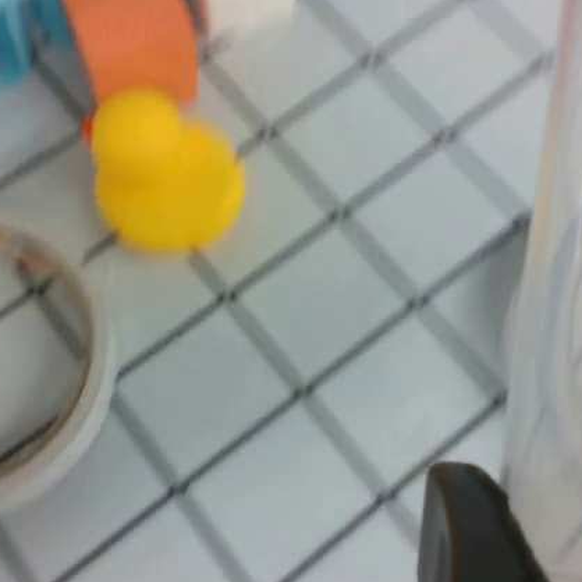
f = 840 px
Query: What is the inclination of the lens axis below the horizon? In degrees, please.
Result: 66
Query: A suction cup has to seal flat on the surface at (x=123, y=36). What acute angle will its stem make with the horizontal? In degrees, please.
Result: 80
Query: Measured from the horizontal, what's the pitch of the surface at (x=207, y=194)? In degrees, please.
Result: 25
